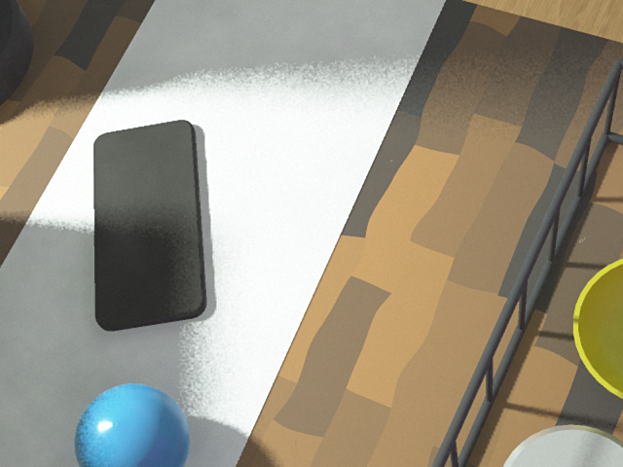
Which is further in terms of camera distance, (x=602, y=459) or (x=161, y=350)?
(x=161, y=350)

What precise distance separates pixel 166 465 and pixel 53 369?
13.0 centimetres

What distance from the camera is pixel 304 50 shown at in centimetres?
78.2

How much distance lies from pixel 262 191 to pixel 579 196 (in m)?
0.209

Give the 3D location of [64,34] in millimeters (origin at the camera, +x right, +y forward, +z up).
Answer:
(-188, 823, 151)

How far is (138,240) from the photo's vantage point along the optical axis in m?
0.721

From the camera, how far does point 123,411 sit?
23.83 inches

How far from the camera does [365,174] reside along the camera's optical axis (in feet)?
2.388

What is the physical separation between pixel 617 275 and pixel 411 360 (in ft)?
0.438

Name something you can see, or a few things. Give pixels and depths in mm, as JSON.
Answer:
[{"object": "phone", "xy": [147, 227], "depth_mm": 724}, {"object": "ball", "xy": [132, 430], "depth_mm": 600}]

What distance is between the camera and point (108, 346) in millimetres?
698

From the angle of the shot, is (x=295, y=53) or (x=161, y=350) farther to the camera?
(x=295, y=53)

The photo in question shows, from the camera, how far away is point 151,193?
2.416ft

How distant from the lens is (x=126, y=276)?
0.710 metres

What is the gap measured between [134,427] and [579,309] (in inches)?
10.42

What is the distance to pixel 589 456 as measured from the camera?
58.8cm

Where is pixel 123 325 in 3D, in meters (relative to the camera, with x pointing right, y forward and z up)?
(-0.121, 0.695, -0.059)
